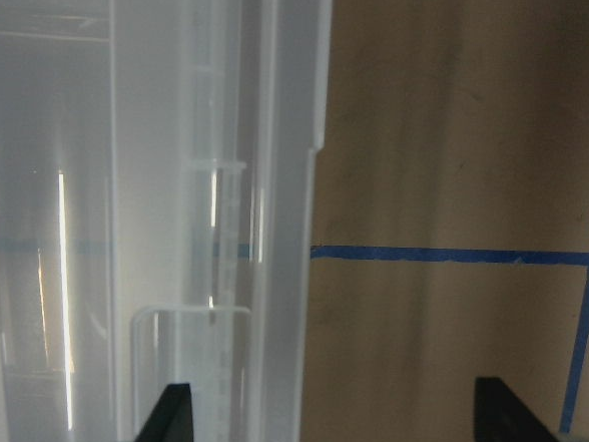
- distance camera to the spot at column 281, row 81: 12 in.
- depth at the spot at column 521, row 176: 13 in.
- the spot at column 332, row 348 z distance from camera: 14 in.
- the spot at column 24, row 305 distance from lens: 13 in.
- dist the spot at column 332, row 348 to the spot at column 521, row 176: 7 in.
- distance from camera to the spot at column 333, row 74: 12 in.
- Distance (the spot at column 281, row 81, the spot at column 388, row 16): 3 in.
